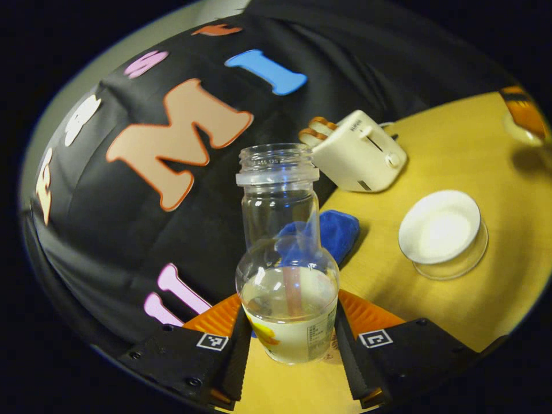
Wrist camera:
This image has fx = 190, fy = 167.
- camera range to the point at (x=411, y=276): 5.4in.
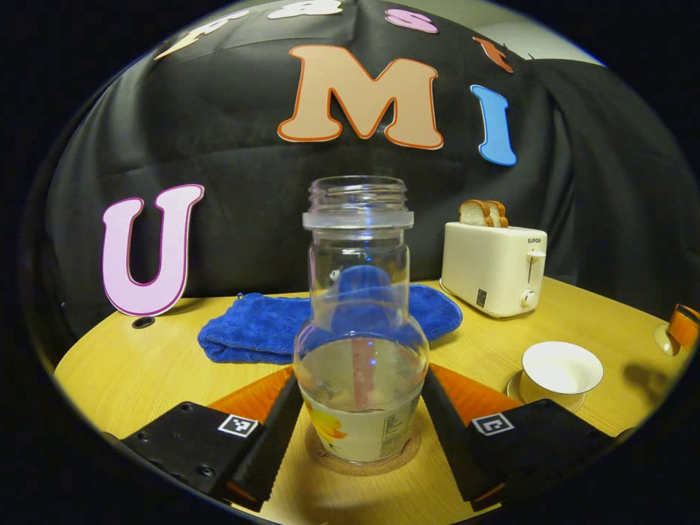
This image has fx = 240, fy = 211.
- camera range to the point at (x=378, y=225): 3.0in.
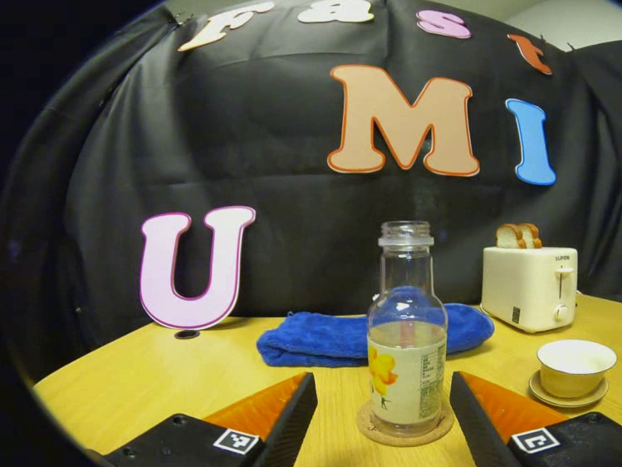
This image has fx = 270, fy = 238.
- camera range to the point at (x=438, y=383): 5.7in.
